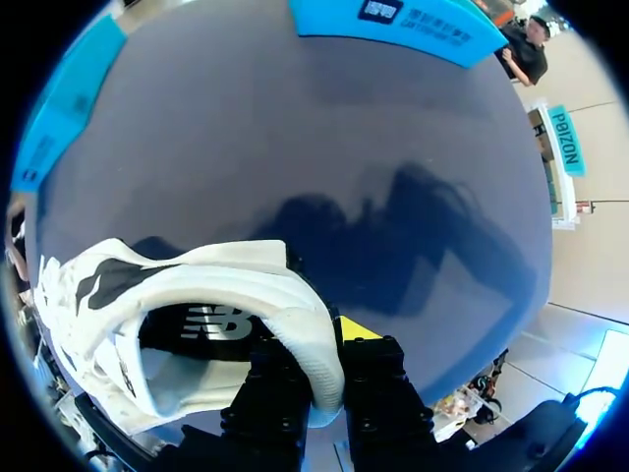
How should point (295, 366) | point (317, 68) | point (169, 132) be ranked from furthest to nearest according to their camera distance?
point (317, 68)
point (169, 132)
point (295, 366)

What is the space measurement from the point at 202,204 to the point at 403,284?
240 mm

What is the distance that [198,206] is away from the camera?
18.1cm

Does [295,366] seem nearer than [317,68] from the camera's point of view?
Yes

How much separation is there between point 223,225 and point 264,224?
43 millimetres

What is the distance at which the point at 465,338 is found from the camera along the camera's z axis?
0.863ft

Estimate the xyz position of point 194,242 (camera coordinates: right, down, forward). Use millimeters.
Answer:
(-139, 1, 182)

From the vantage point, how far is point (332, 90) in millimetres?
201

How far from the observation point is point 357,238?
0.216 metres

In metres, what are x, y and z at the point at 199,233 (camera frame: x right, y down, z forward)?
(-0.133, -0.008, 0.183)

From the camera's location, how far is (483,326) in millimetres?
272

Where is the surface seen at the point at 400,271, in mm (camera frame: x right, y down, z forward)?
(84, 35, 228)

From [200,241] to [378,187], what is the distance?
19.9 cm

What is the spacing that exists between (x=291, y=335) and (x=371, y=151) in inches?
8.22

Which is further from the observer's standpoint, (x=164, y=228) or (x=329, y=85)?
(x=329, y=85)

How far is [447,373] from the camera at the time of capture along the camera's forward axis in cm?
26.1

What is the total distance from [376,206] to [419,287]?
0.371ft

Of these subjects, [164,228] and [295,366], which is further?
[164,228]

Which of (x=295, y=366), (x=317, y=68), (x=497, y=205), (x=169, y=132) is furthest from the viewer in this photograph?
(x=497, y=205)

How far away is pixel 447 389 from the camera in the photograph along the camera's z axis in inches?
10.50

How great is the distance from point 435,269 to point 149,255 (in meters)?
0.349

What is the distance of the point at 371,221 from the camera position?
0.218 m

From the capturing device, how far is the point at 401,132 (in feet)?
0.722
